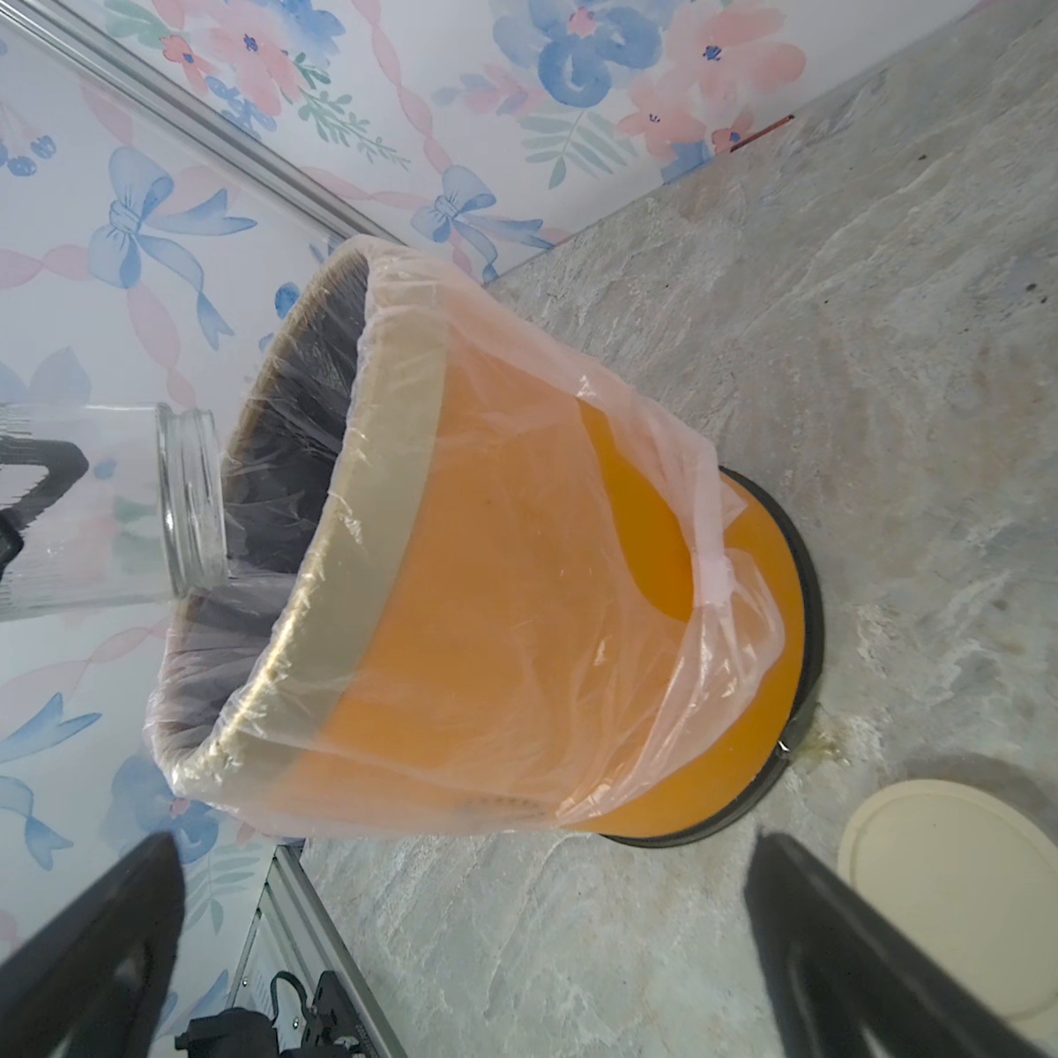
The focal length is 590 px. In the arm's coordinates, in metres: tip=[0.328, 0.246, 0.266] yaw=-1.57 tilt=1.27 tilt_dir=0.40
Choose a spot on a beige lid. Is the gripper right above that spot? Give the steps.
Beige lid: at (953, 865)
Spot straight below the gripper: (1002, 936)
Error right in the image ~ -0.007 m
Error up in the image ~ 0.022 m
Image right, in the arm's axes = (cos(yaw), sin(yaw)) = (cos(-1.57), sin(-1.57)) = (0.001, -1.000)
Image up, in the arm's axes = (-sin(yaw), cos(yaw)) = (1.000, 0.001)
Move = error right * image right + error up * image up = -0.007 * (0.001, -1.000) + 0.022 * (1.000, 0.001) = (0.022, 0.007) m
New position = tip + move = (0.328, 0.246) + (0.022, 0.007) = (0.350, 0.253) m
Distance to move = sqrt(0.022**2 + 0.007**2) = 0.023 m
Lined up (within 0.02 m)? 0.023 >= 0.02, so no
